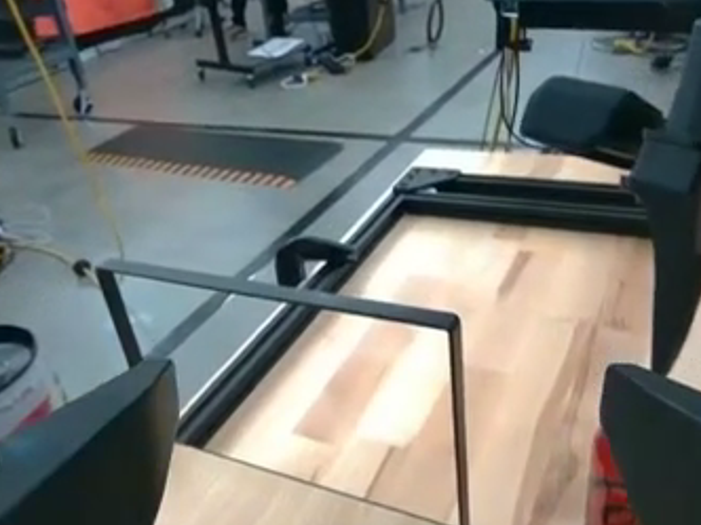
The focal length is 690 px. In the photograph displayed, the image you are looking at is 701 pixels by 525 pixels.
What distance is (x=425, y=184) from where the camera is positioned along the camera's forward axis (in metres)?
0.78

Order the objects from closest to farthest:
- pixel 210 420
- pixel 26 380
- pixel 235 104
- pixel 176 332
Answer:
pixel 26 380 → pixel 210 420 → pixel 176 332 → pixel 235 104

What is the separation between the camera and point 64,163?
365.4cm

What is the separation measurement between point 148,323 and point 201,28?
4168 millimetres

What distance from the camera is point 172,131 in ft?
12.72

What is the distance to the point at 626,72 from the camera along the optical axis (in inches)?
136.97

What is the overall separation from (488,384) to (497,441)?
5.9 cm

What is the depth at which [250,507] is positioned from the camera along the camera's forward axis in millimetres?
379

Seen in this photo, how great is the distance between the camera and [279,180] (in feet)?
10.22

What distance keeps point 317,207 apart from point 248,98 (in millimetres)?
1752

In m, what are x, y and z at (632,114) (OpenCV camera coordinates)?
(0.107, -0.056, 0.264)

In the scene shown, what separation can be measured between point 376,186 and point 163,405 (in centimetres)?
283.3

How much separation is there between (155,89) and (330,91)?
51.92 inches

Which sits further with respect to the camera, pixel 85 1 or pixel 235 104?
pixel 85 1

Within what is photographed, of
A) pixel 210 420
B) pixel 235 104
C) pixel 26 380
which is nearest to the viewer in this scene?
pixel 26 380

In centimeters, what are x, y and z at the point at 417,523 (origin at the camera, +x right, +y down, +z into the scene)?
(3.4, 13.7, 35.6)

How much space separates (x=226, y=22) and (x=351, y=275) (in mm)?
5142

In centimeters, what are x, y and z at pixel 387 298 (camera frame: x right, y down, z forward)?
(3.3, 3.3, 62.7)

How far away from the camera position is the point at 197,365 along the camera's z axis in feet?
6.51

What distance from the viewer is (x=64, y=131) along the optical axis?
162.78 inches

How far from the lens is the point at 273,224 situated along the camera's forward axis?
273.2 centimetres

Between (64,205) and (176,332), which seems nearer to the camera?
(176,332)

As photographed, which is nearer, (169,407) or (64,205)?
(169,407)
